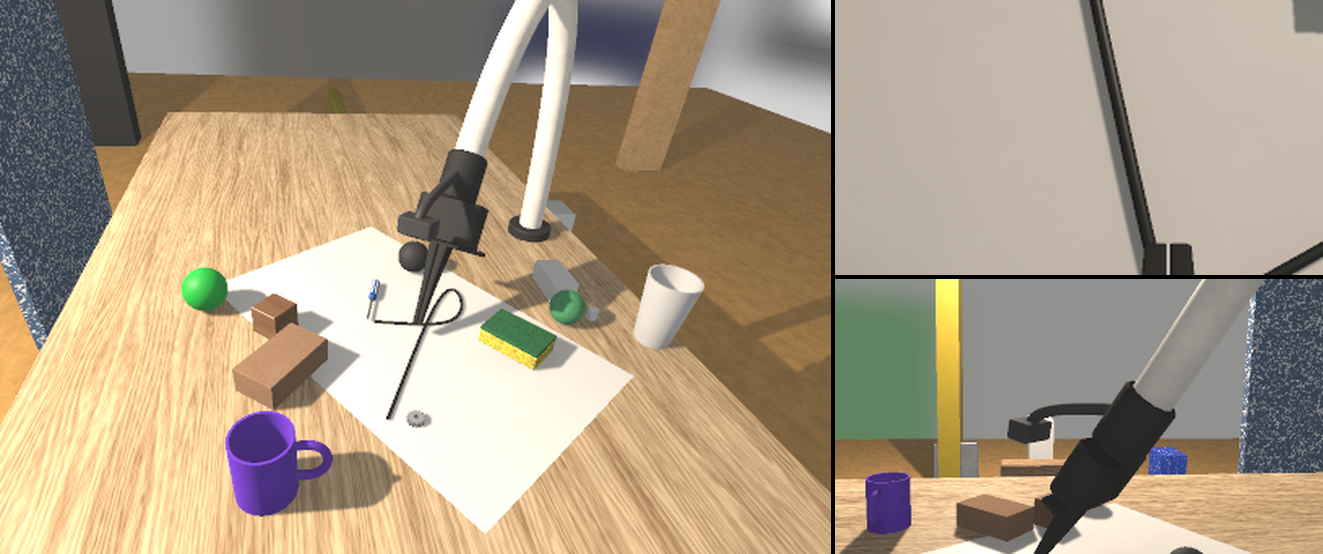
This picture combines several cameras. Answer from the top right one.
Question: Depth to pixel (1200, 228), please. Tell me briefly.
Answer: 17.1 cm from the camera.

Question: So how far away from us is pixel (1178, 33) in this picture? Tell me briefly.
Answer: The camera is 18.2 cm from pixel (1178, 33).

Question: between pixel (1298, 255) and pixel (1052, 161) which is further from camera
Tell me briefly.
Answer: It's pixel (1052, 161).

